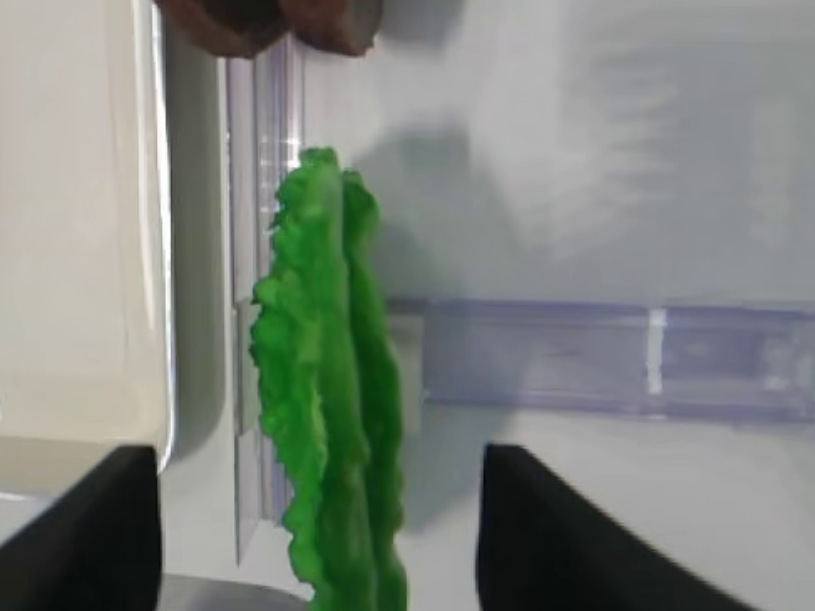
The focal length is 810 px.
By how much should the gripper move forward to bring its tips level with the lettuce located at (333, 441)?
Looks like 4.0 cm.

